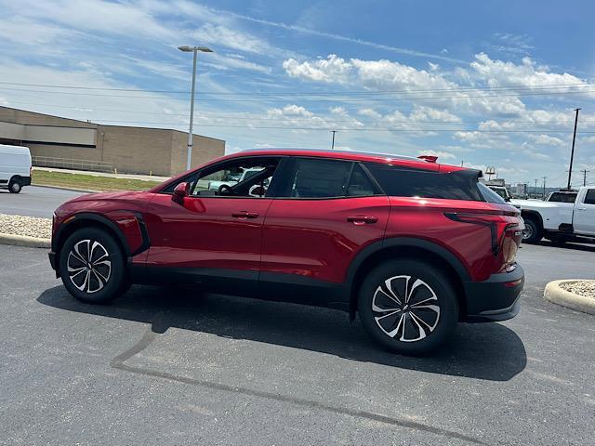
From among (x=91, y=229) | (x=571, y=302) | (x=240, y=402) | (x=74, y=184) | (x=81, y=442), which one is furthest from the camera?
(x=74, y=184)

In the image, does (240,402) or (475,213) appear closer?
(240,402)

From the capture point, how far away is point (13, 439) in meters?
2.71

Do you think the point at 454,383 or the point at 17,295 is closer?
the point at 454,383

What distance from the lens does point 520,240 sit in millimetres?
4375

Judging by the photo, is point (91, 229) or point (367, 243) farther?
point (91, 229)

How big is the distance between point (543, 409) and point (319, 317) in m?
2.42

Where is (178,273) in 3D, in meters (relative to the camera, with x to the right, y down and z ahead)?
(-1.15, 0.49, 4.83)

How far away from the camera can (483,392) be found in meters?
3.61

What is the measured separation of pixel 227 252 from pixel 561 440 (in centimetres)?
298

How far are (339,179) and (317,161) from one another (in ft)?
0.98

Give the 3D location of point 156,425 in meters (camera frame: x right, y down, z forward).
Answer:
(-0.83, 1.19, 2.93)

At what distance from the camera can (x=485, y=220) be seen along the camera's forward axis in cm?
404

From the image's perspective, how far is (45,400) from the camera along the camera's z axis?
124 inches

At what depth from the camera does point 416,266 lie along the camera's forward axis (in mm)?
4176

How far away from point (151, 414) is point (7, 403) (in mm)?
905

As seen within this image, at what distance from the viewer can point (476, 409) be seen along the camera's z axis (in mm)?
3326

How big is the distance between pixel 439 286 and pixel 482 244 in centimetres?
48

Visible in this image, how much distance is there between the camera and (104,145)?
58.6 m

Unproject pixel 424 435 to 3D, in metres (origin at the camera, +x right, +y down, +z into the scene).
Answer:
(0.76, 1.27, 2.96)

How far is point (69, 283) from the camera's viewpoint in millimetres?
5234

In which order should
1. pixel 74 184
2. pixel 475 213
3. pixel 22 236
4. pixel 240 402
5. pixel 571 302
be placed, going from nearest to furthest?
pixel 240 402 → pixel 475 213 → pixel 571 302 → pixel 22 236 → pixel 74 184

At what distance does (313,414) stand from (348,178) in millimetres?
2134
